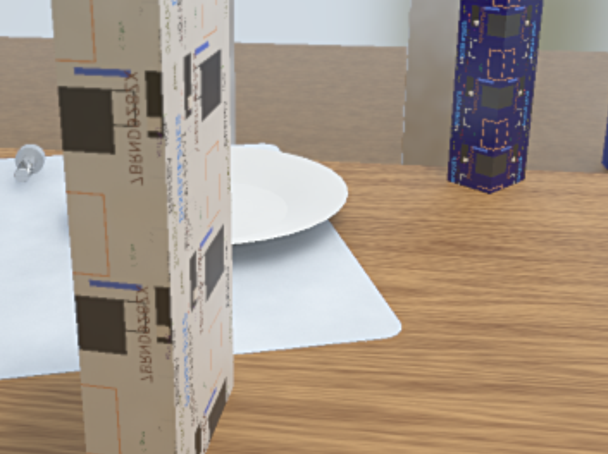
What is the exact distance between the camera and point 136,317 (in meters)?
0.291

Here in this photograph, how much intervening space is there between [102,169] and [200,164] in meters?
0.047

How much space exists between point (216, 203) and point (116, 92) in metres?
0.088

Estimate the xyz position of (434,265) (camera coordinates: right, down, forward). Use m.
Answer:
(0.081, 0.023, 0.528)

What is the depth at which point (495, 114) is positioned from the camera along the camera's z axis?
62.0cm

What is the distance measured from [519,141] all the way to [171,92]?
0.440 m

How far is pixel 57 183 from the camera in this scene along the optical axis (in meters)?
0.650

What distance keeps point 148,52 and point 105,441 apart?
0.149m

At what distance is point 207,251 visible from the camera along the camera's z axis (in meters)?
0.330

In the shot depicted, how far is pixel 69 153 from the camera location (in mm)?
271

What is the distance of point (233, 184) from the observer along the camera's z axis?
642 mm

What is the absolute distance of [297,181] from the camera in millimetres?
630

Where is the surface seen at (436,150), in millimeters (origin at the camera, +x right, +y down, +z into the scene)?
(389, -228, 2461)

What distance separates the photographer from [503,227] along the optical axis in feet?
1.921
